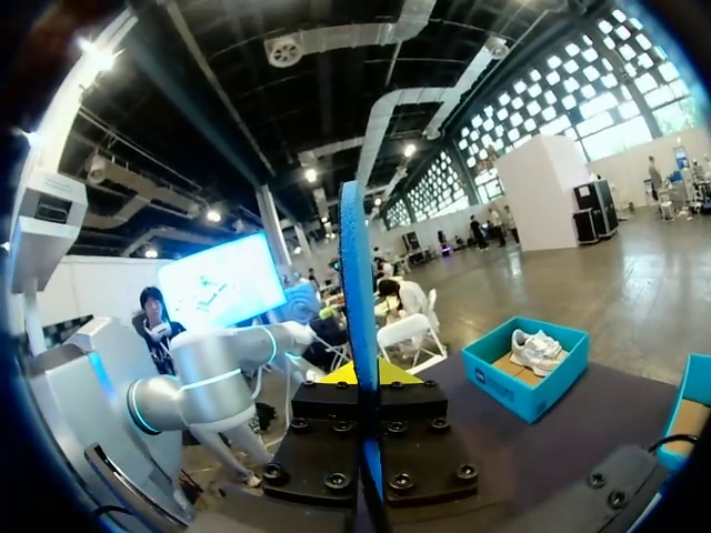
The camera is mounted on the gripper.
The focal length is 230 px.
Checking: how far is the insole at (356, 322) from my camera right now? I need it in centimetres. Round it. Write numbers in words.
Eight centimetres.
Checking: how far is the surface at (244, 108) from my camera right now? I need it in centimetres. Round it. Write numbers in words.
Three hundred thirty-nine centimetres.
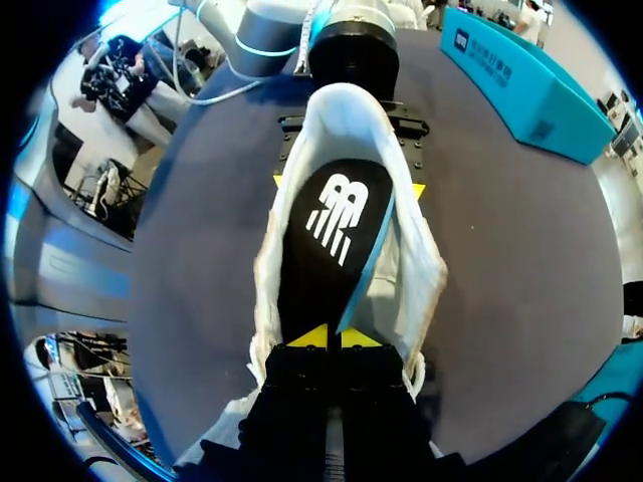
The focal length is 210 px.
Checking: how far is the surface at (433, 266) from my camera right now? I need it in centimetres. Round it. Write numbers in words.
Nine centimetres.
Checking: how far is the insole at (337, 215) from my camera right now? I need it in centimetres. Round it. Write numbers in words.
Eleven centimetres.
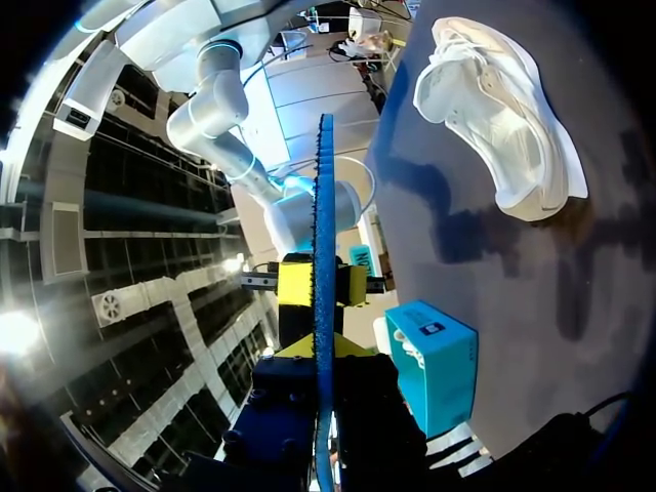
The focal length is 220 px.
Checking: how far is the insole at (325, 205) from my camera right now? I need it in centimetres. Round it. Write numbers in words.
Eight centimetres.
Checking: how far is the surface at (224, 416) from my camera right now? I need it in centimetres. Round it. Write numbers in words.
Four hundred thirty-five centimetres.
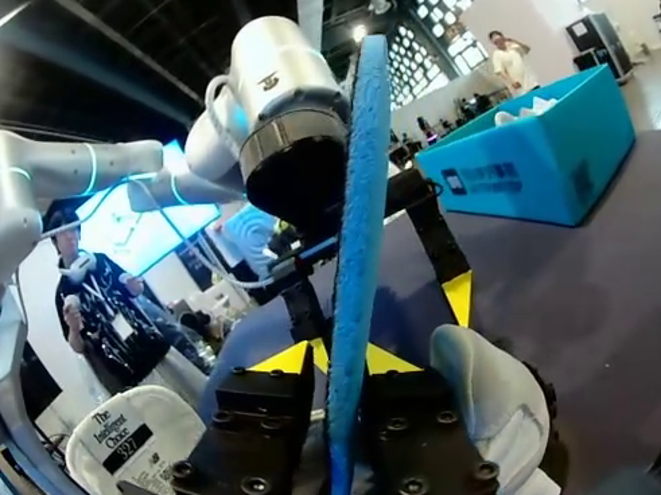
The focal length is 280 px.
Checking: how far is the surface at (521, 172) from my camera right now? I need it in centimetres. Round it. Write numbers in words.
Twenty-nine centimetres.
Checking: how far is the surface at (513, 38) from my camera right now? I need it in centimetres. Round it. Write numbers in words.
Three hundred twenty-nine centimetres.
